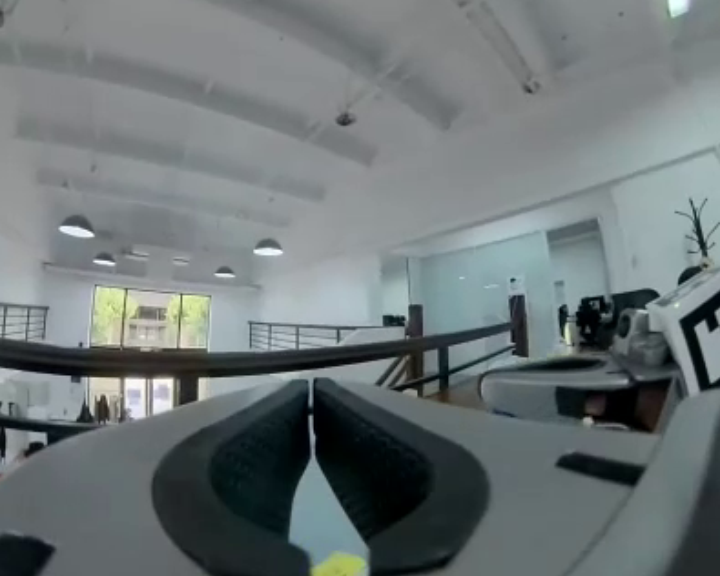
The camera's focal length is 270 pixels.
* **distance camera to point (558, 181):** 2.73 metres
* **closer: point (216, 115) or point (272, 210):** point (216, 115)
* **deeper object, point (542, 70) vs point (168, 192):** point (168, 192)
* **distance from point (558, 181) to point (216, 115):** 4.45 metres
